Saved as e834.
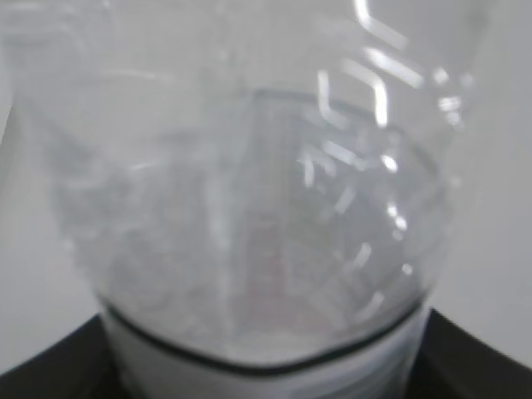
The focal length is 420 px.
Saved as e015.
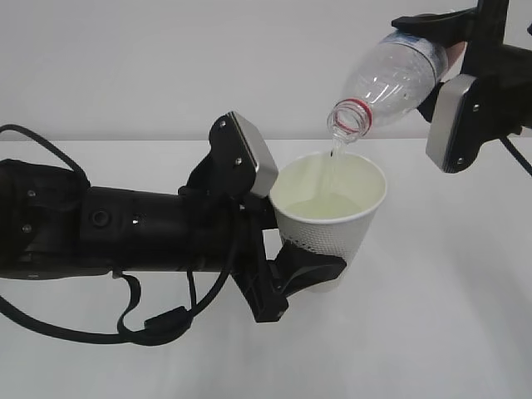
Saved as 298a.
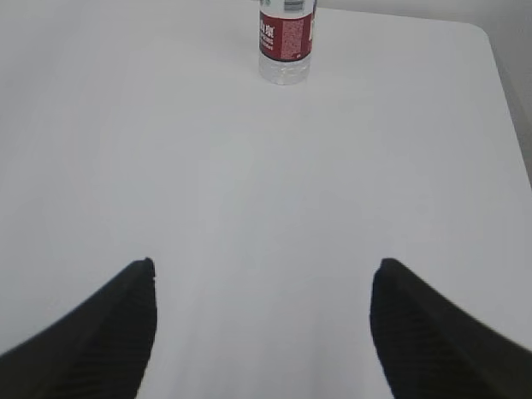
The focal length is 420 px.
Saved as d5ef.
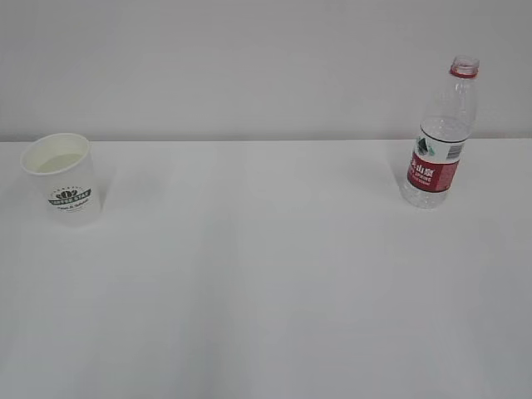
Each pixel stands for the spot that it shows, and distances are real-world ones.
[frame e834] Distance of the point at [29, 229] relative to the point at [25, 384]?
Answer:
36.0 centimeters
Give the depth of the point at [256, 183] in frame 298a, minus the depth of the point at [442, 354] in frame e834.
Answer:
34.8 centimeters
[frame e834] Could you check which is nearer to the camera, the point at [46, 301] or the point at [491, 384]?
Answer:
the point at [491, 384]
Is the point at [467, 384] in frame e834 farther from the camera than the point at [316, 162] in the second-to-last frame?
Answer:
no
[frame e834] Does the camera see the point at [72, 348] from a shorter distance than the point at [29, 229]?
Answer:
yes
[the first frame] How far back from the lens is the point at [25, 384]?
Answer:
6.4 centimeters
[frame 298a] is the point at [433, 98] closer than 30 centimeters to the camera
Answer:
no
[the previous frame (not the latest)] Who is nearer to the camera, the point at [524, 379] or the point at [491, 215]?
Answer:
the point at [524, 379]
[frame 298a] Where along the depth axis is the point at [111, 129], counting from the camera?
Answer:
45.7 centimeters
